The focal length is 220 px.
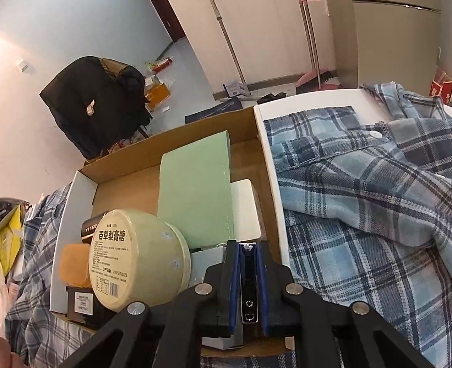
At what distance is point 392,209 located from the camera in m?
0.111

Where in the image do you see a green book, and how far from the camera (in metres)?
(195, 195), 0.165 metres

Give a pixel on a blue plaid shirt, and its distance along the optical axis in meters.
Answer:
[405, 209], 0.102 meters

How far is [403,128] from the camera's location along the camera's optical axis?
14.1cm

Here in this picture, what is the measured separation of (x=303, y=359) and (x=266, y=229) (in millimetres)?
115

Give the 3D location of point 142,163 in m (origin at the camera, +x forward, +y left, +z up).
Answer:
(0.236, 0.096, 0.024)

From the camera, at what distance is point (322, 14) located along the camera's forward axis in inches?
36.51

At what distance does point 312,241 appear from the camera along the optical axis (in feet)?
0.480

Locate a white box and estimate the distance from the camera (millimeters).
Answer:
[244, 209], 151 millimeters

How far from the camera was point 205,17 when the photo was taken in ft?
3.515

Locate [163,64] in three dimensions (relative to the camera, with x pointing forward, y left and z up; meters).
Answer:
(2.623, 0.899, 1.650)

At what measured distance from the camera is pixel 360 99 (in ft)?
0.674

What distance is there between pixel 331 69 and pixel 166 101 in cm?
148.2

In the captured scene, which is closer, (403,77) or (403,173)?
(403,173)

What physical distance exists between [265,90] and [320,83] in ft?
1.347

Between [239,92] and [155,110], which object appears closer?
[239,92]

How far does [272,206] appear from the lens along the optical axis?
16.3 cm

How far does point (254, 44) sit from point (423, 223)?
4.786 ft

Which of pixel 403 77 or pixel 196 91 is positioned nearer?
pixel 403 77

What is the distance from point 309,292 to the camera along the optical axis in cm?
7.1

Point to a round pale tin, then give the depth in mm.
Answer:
(135, 259), 105 mm
